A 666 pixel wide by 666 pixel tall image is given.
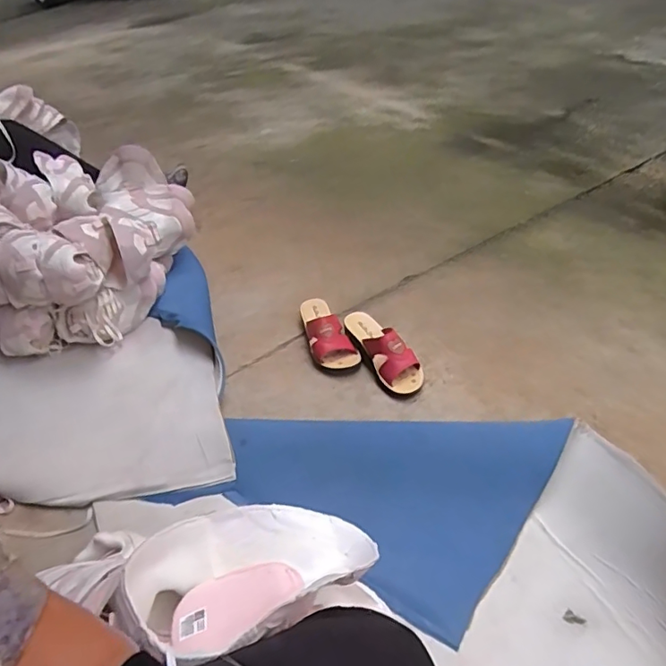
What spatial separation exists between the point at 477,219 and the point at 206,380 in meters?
0.839

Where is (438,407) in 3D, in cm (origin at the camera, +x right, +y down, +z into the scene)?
(19.3, 13.7, 97.2)

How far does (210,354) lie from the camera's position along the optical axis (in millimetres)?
1087

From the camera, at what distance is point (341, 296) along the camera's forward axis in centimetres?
123.9

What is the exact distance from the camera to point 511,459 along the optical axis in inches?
32.77

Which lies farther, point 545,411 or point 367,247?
point 367,247

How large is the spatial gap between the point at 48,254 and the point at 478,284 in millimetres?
917

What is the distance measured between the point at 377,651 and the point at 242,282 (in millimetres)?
1054

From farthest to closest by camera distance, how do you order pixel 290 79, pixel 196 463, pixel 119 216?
pixel 290 79
pixel 119 216
pixel 196 463

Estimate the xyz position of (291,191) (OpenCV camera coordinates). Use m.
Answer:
(-0.128, -0.436, 1.627)

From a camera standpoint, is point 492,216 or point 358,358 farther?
point 492,216

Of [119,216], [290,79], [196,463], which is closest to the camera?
[196,463]

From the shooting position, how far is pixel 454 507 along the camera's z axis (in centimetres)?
82.0

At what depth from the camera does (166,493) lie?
2.924ft

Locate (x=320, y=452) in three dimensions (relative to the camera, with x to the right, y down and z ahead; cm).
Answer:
(-2.1, 20.6, 90.6)

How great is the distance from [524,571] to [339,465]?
0.317 m

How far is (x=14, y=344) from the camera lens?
1.098 meters

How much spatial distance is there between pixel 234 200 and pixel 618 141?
1.220m

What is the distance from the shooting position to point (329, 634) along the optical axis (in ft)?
1.232

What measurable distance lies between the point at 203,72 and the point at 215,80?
0.062 meters

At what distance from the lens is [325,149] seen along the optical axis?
1.749 meters

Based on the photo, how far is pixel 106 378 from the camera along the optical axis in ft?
3.665

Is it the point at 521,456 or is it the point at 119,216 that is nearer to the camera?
the point at 521,456
